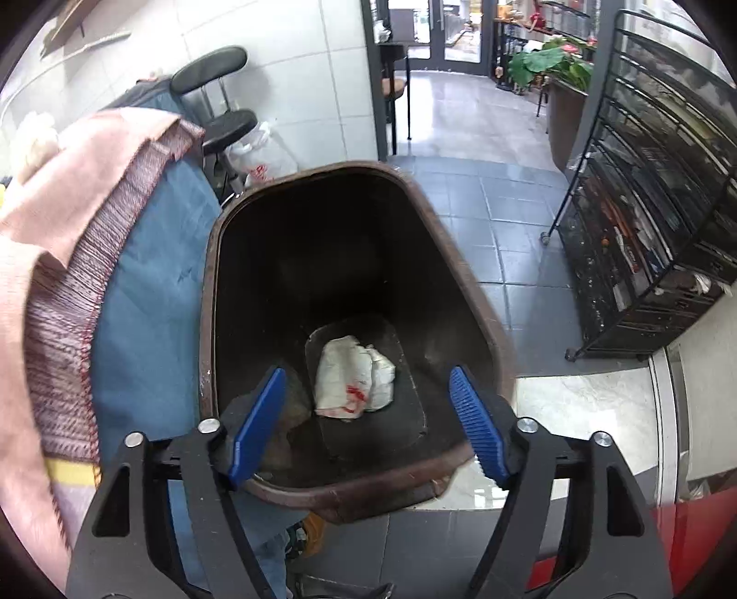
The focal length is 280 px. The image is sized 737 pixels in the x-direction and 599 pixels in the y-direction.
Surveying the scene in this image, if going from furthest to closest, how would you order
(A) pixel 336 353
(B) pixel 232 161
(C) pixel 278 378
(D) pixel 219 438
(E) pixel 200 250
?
(B) pixel 232 161
(A) pixel 336 353
(E) pixel 200 250
(C) pixel 278 378
(D) pixel 219 438

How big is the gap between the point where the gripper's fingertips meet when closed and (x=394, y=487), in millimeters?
69

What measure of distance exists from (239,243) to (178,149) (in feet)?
0.50

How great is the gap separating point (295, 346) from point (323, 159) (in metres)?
0.99

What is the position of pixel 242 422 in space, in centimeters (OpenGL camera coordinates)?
(-4.0, -3.9, -7.6)

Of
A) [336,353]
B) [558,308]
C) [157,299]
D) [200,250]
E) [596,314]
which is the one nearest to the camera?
[157,299]

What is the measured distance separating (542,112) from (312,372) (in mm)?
3146

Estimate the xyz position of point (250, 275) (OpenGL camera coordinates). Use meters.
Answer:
(-0.139, 0.027, -0.310)

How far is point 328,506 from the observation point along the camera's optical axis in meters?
0.13

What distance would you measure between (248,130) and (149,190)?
0.69 m

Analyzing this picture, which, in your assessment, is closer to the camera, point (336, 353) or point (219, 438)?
point (219, 438)

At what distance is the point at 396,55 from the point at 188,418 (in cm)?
153.8

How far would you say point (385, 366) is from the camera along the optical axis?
45.4 cm

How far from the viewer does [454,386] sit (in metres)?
0.11

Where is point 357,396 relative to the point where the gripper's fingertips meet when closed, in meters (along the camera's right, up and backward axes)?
(-0.020, -0.113, -0.289)

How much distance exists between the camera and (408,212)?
10.57 inches

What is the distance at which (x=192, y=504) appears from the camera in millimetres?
42

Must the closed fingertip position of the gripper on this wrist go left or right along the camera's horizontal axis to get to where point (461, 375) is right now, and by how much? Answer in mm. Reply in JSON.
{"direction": "right", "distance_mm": 35}

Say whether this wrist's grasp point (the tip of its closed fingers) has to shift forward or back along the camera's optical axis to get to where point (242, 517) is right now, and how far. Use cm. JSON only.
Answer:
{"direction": "forward", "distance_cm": 2.2}

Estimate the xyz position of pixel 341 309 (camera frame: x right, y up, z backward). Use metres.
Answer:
(-0.050, -0.020, -0.504)

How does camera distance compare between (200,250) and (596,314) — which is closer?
(200,250)

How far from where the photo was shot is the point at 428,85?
2470 mm

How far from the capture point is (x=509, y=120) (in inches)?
72.89

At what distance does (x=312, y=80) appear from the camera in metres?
0.83

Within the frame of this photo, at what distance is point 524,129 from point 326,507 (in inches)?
99.71

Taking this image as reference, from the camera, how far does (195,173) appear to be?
12.17 inches

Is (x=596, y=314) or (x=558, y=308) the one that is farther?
(x=558, y=308)
